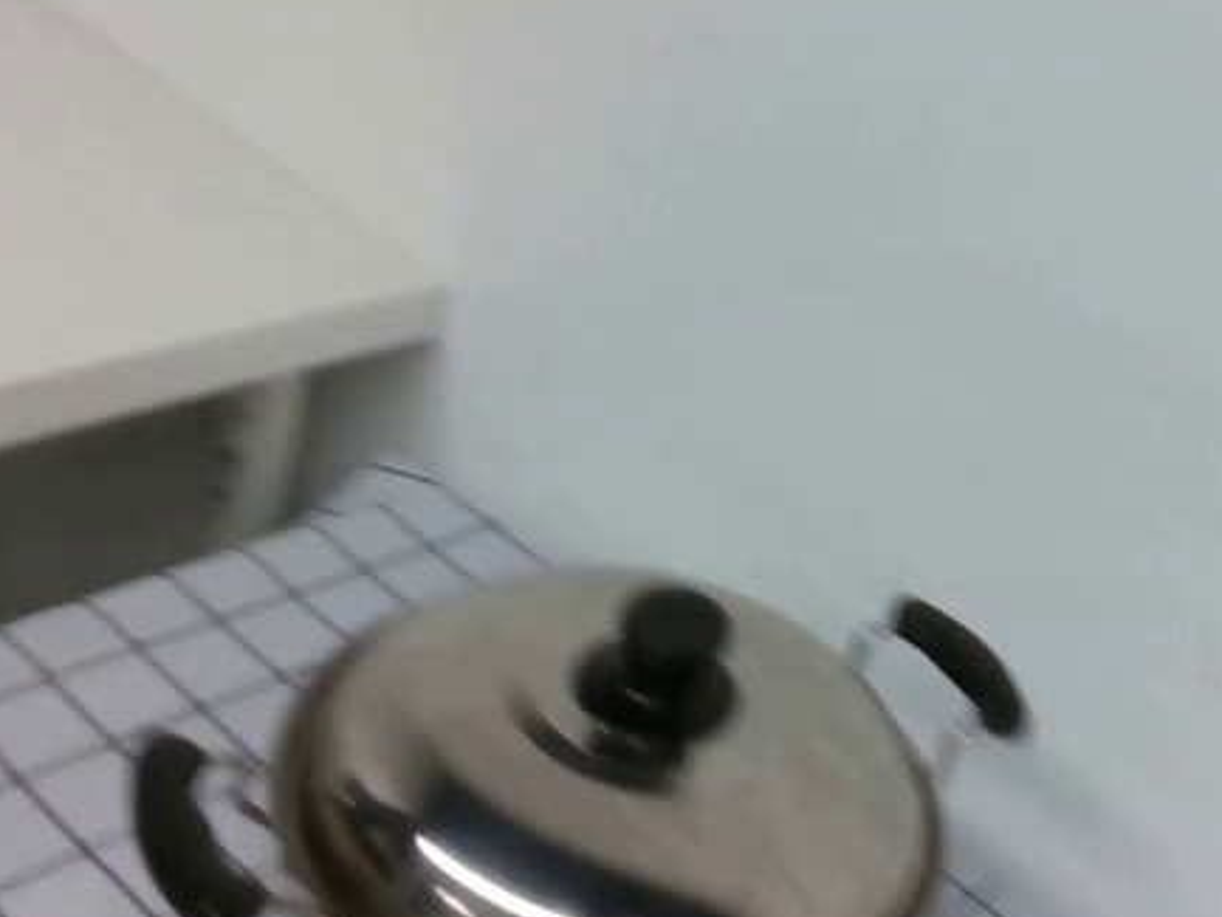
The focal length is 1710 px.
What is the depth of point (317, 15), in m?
0.943
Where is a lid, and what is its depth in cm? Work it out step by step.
Location: (608, 799)
Edge pixels: (283, 802), (932, 802)
Apparent size = 932 - 283 = 649 px
Real size ~ 20.6 cm
Distance from the camera = focal length * real size / apparent size = 1710 * 20.6 / 649 = 54.3 cm
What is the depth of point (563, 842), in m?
0.489
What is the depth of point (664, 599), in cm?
54.1
